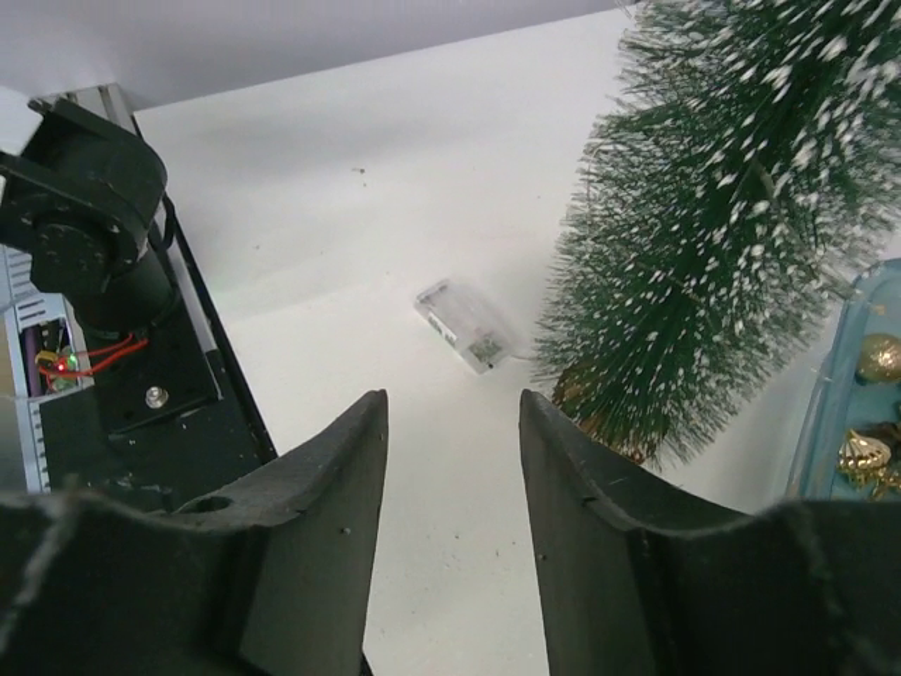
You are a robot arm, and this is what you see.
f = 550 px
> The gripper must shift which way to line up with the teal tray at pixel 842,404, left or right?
right
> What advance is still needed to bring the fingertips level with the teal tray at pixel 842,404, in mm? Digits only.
93
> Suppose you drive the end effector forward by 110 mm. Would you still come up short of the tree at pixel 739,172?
No
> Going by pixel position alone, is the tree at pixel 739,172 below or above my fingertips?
Above
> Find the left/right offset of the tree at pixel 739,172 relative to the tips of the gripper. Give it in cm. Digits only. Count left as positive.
-8.0
